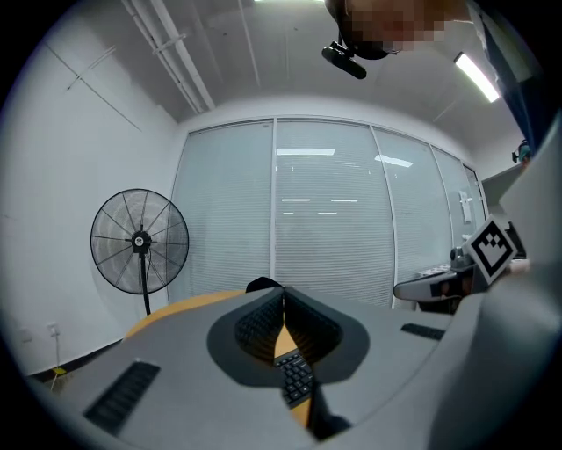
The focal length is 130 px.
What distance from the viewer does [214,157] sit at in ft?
3.79

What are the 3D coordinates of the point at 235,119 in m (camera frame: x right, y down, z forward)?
(-0.504, -1.138, 1.183)

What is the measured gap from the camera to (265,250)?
1.01 metres

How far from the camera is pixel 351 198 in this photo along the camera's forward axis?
1.04 meters

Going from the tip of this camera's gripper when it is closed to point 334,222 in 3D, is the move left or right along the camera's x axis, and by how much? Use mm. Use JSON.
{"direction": "right", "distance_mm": 408}

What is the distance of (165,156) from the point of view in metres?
1.08

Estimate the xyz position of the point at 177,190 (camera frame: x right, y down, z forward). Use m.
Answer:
(-1.063, -0.347, 1.128)

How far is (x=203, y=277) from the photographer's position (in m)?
1.00

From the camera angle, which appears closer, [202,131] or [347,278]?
[347,278]

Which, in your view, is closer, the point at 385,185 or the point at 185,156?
the point at 385,185

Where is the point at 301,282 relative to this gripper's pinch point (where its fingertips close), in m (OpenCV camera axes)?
(0.143, 0.397, 0.858)

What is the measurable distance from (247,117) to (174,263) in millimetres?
1601

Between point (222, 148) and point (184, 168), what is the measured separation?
1.524 feet

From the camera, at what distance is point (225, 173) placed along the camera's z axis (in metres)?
1.12

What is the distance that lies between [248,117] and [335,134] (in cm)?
92.9

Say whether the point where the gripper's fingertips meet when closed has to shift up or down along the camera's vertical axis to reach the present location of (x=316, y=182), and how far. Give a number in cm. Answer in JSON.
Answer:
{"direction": "up", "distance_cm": 40.7}

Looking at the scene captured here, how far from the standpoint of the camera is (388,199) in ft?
3.34

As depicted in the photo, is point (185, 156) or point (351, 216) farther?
point (185, 156)

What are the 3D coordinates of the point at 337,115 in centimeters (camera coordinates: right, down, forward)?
(61.9, -121.2, 116.8)

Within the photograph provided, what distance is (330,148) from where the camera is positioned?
111.3cm

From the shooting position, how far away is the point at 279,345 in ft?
1.08

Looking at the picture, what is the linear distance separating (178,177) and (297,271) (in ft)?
4.86

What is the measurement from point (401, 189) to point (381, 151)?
17.46 inches

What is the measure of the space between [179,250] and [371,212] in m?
1.66

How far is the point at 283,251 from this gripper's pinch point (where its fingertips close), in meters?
0.91
